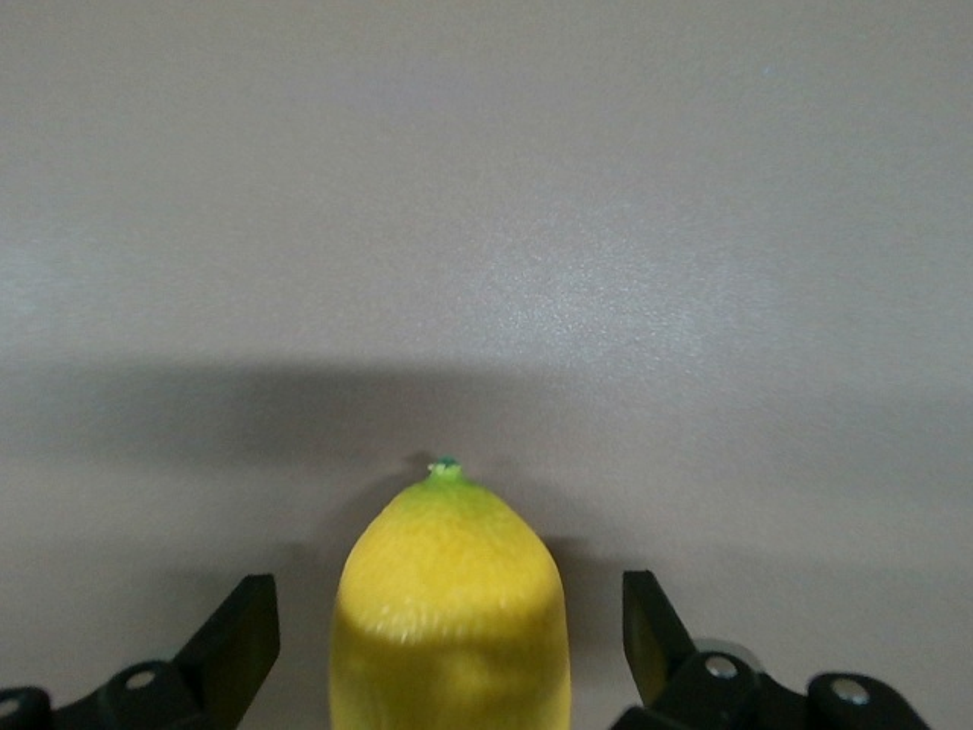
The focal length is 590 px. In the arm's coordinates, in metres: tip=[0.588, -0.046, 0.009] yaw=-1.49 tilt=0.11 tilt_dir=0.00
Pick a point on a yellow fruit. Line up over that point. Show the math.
Yellow fruit: at (450, 630)
Where the gripper would land: (451, 581)
Offset right in the picture ≈ 0.001 m
Offset up in the picture ≈ 0.004 m
Picture right, in the arm's axes = (cos(yaw), sin(yaw)) = (cos(-1.49), sin(-1.49)) = (0.081, -0.997)
Picture up, in the arm's axes = (-sin(yaw), cos(yaw)) = (0.997, 0.081)
Move = offset right × picture right + offset up × picture up = 0.001 × (0.081, -0.997) + 0.004 × (0.997, 0.081) = (0.004, -0.001) m
New position = tip + move = (0.588, -0.046) + (0.004, -0.001) = (0.592, -0.047) m
Length of the move = √(0.004² + (-0.001)²) = 0.004 m
Lined up already (within 0.02 m)? 0.004 < 0.02, so yes
